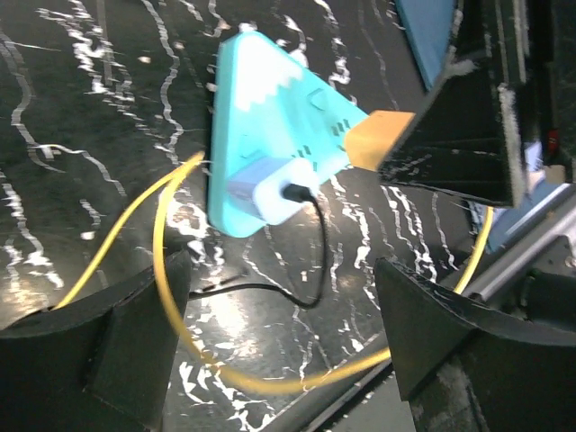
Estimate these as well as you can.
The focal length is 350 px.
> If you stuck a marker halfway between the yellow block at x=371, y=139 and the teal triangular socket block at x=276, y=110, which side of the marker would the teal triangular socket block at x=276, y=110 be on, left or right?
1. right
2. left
2. left
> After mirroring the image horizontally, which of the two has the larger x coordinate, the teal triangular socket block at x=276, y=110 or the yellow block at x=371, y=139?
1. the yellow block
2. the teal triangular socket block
2. the teal triangular socket block
